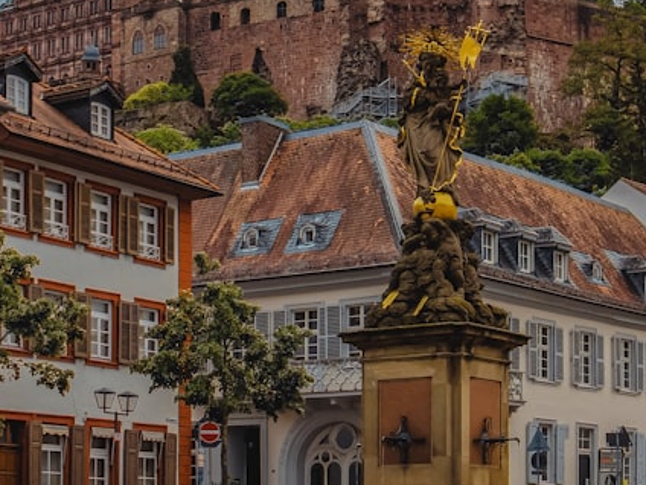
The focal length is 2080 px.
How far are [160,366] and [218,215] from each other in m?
15.7

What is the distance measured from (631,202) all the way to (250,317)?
28216 mm

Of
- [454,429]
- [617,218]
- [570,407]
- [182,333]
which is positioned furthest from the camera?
[617,218]

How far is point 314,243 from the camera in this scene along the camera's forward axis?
5424 cm

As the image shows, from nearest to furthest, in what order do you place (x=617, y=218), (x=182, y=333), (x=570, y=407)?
(x=182, y=333) → (x=570, y=407) → (x=617, y=218)

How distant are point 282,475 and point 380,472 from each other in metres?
32.5

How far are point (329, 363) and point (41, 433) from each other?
1050 cm

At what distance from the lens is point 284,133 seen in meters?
59.6

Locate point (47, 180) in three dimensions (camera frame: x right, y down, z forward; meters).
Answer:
(-5.89, -1.32, 44.55)

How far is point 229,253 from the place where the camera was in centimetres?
5623

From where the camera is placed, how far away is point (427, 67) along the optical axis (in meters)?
21.6

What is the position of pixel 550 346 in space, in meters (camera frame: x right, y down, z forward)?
(6.08, 2.79, 55.54)

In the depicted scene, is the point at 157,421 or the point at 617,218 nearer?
the point at 157,421

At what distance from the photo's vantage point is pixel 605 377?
5824 cm

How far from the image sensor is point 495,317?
69.2ft

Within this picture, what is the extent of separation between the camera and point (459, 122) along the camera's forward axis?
72.2 ft

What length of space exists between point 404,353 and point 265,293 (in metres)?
33.6

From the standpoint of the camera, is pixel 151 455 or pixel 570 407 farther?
pixel 570 407

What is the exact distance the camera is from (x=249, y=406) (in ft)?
145

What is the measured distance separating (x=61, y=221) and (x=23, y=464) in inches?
213

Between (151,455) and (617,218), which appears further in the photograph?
(617,218)

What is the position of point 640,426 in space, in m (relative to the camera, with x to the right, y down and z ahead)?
(9.20, 5.32, 60.27)

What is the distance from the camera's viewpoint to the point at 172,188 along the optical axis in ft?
158
